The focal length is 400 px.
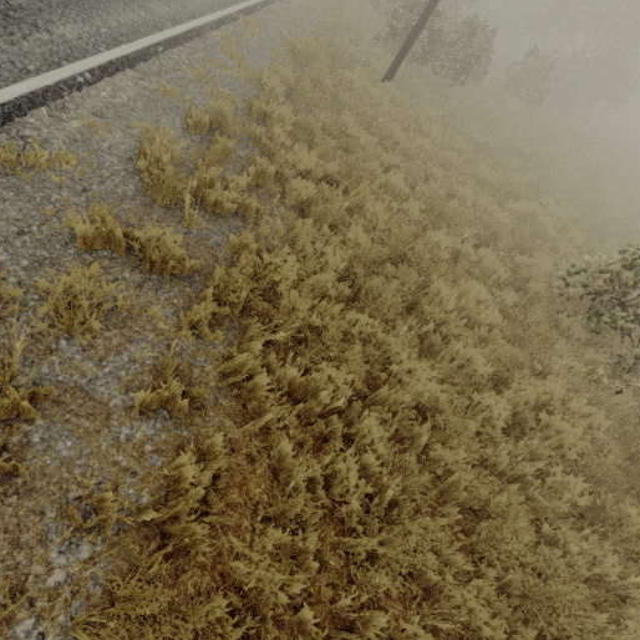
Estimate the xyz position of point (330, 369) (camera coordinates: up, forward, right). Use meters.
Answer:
(-0.49, 4.04, 0.09)

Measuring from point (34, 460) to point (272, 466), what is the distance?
6.21 feet

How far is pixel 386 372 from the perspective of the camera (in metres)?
5.03

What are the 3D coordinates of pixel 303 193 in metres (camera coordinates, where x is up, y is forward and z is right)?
(1.96, 6.13, -0.28)

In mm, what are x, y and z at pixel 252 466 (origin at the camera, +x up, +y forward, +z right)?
(-1320, 3577, -627)

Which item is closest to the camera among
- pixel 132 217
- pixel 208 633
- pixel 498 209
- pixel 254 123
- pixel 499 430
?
pixel 208 633

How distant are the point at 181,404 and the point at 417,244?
496 centimetres

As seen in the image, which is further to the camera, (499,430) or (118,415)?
(499,430)

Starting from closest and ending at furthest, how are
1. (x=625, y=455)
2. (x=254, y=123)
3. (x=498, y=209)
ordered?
(x=625, y=455) → (x=254, y=123) → (x=498, y=209)

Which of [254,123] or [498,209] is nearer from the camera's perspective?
[254,123]

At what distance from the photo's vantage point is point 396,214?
7738 millimetres

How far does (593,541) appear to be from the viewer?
484 cm

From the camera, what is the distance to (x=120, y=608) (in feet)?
7.78

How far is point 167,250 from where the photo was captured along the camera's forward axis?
3.98m

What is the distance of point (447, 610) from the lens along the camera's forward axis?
3.31m

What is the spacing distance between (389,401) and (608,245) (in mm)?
11219

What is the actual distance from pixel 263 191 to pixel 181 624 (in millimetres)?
5317

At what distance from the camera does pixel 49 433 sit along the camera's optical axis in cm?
278

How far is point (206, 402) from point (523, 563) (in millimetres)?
3469

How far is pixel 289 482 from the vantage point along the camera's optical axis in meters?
3.49

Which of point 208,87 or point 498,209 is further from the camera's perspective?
point 498,209

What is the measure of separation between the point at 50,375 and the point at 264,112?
6766 mm

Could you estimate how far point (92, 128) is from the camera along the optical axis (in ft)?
16.9
